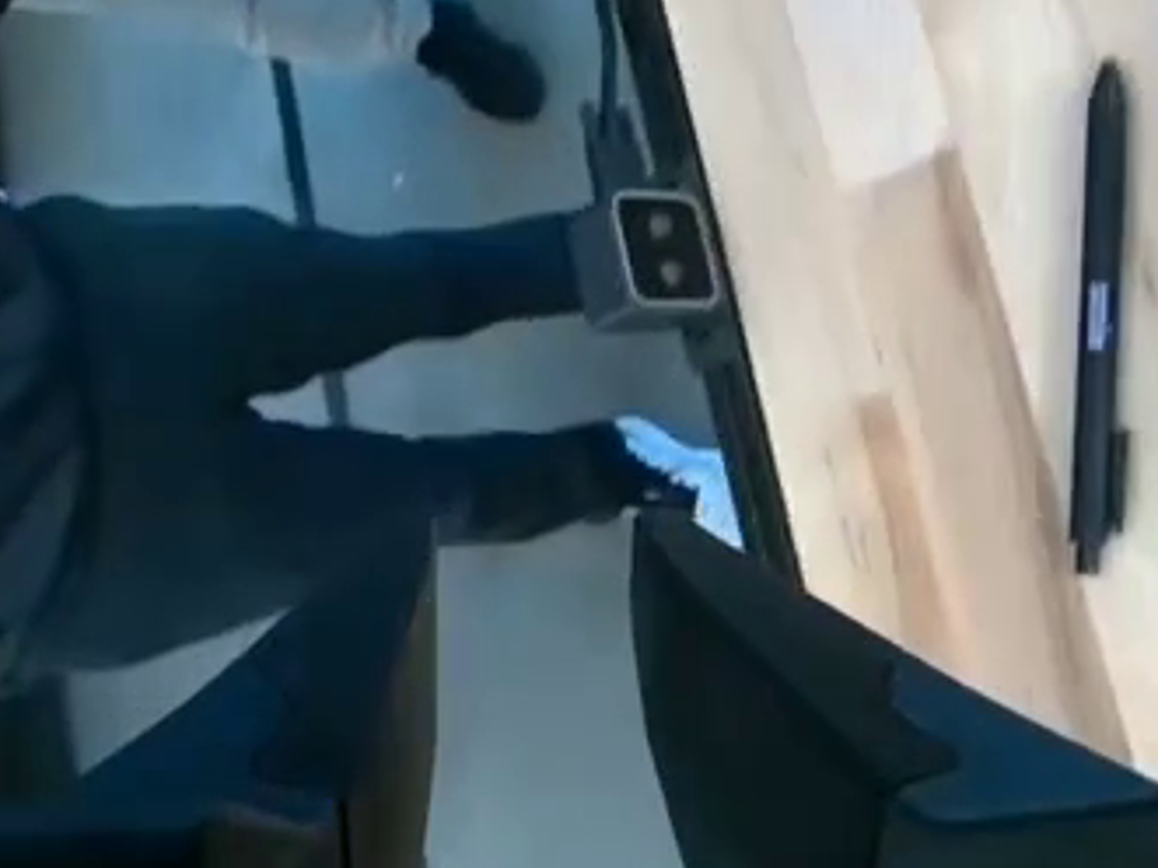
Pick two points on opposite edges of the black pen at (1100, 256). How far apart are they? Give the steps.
Actual size ≈ 14.0 cm
Endpoints: (1100, 71), (1100, 565)
Size in the image = 565 - 71 = 494 px
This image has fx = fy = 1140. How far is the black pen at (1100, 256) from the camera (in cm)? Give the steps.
Distance from the camera = focal length × actual size / size in the image = 1140 × 14.0 / 494 = 32.3 cm
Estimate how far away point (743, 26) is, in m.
0.418
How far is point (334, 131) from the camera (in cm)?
210.8
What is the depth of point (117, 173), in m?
2.850
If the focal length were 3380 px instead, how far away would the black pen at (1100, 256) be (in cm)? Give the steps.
Distance from the camera = focal length × actual size / size in the image = 3380 × 14.0 / 494 = 95.8 cm
